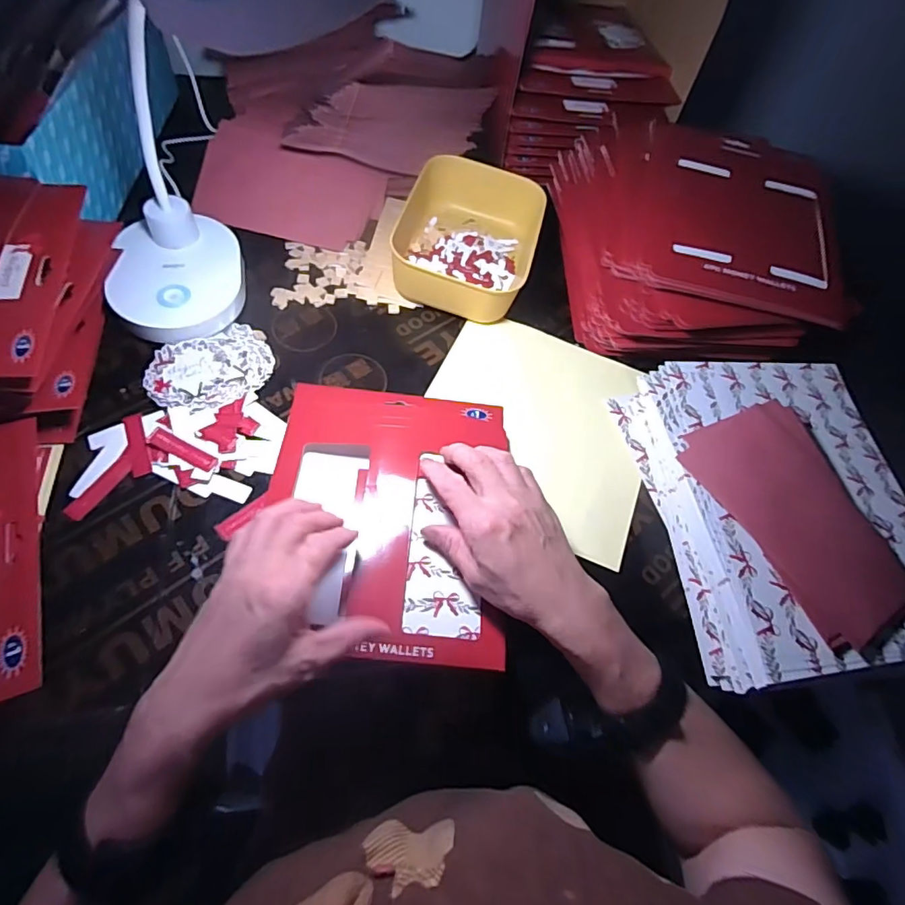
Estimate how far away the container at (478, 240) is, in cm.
56.2
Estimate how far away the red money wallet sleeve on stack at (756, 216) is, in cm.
54.8
